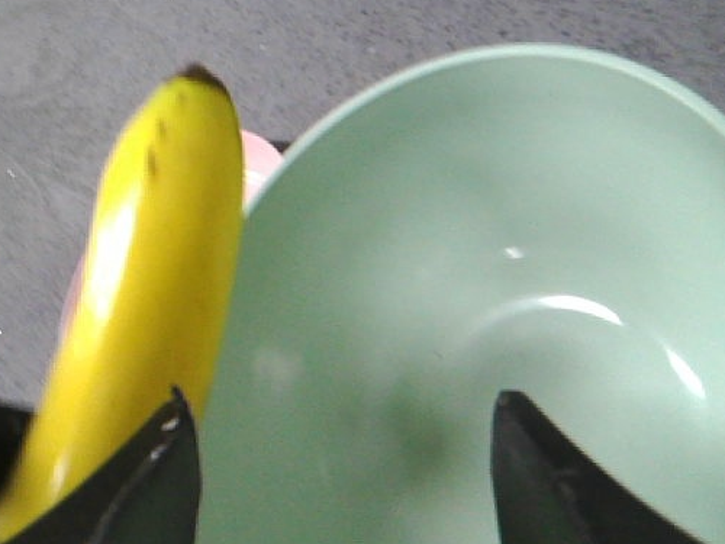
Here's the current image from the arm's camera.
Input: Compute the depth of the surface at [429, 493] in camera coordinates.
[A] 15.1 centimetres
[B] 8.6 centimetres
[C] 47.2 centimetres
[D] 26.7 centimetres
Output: [D]
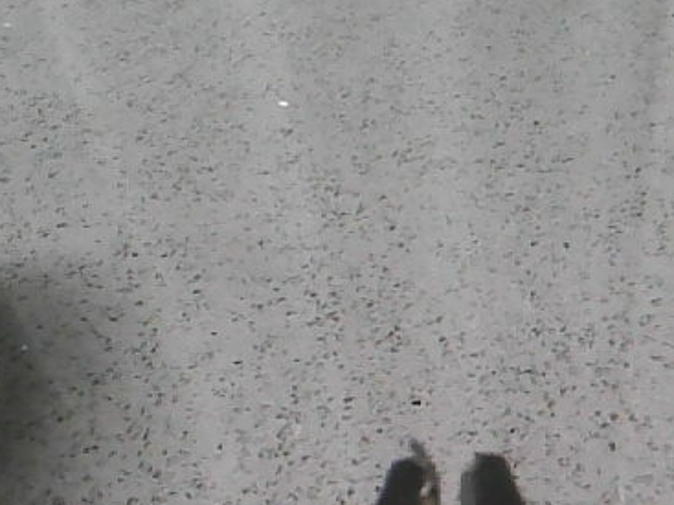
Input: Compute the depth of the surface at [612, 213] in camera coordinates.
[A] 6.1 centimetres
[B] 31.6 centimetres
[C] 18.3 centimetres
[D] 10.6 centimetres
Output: [B]
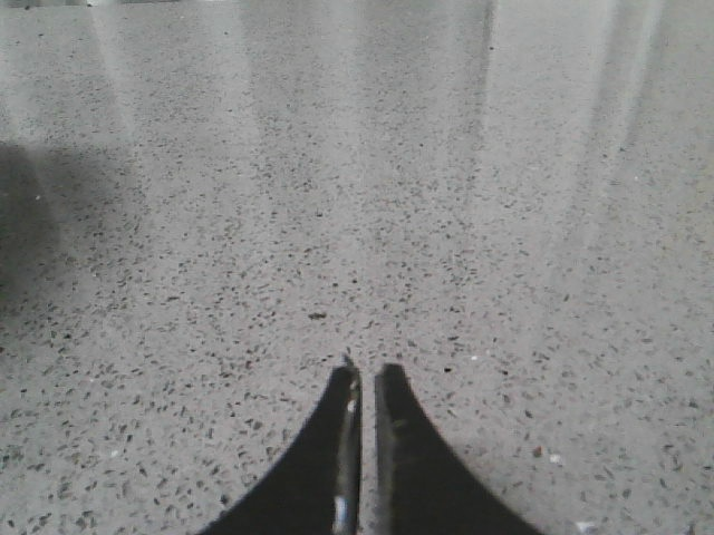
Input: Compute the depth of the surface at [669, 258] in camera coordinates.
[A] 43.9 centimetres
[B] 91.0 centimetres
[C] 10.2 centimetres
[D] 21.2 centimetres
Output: [D]
